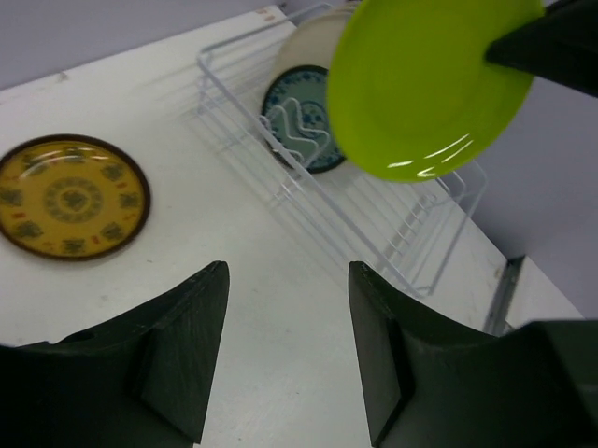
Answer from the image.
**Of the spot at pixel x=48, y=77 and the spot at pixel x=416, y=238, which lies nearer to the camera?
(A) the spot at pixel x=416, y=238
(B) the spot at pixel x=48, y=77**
(B) the spot at pixel x=48, y=77

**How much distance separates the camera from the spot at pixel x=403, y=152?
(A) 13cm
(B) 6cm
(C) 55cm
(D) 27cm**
(D) 27cm

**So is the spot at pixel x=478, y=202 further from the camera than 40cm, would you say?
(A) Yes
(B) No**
(A) Yes

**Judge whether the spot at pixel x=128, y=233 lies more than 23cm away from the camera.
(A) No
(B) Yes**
(B) Yes

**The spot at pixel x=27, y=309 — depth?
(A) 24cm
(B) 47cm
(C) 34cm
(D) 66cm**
(C) 34cm

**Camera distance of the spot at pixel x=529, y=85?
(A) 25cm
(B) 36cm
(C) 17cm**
(A) 25cm

